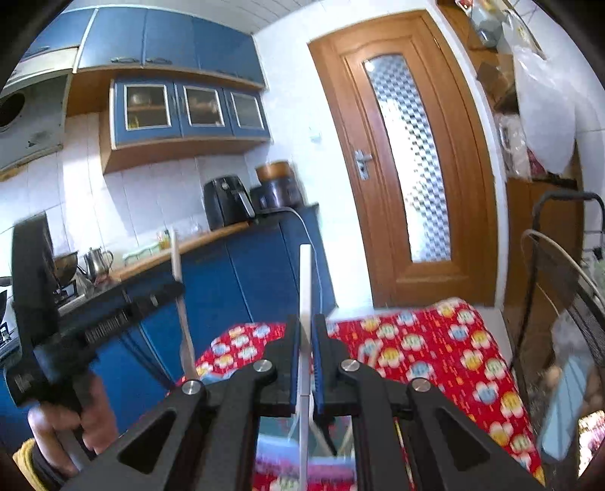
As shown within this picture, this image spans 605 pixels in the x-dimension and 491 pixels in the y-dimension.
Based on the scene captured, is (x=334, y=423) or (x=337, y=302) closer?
(x=334, y=423)

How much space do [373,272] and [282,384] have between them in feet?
4.818

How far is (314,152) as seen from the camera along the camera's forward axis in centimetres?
138.7

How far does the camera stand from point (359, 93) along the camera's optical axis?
3.522ft

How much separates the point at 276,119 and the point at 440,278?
1525mm

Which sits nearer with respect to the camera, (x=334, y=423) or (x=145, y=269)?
(x=334, y=423)

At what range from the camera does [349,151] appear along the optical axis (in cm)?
125.5

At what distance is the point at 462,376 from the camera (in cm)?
24.0

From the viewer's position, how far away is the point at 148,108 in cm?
74.5

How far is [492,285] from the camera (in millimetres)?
1059

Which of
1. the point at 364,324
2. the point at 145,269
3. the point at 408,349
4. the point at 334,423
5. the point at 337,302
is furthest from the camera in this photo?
the point at 337,302

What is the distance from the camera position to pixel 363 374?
0.075 m

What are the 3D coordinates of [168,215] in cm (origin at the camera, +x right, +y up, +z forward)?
(-78.0, 27.3, 116.5)

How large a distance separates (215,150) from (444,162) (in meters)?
1.387

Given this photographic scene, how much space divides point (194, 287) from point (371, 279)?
110.5 centimetres

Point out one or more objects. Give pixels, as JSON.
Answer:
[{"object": "flat white-looking utensil handle", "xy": [304, 287]}]

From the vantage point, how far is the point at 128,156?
2.605 ft

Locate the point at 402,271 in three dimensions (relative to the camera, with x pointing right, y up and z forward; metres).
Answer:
(0.620, -0.058, 1.361)
